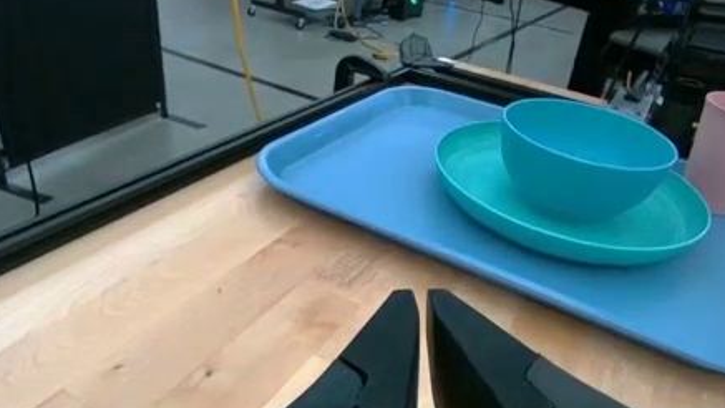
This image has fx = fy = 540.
The turquoise plate at pixel (662, 226) would end up on which side, left or right, if the picture were turned through 180°?
[a] left
[b] right
Answer: [a] left
Suppose the image is mirrored across its vertical midline. Is the teal bowl at pixel (566, 166) then left or right of centre?
[a] left
[b] right
Answer: [a] left
